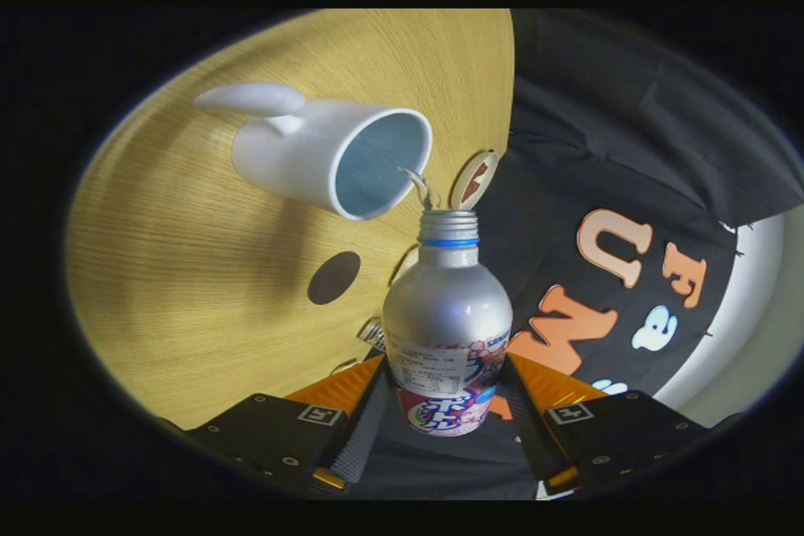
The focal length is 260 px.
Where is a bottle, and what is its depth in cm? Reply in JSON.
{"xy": [448, 313], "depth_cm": 10.5}
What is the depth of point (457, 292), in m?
0.109
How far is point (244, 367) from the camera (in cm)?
19.4
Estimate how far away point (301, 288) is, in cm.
24.7
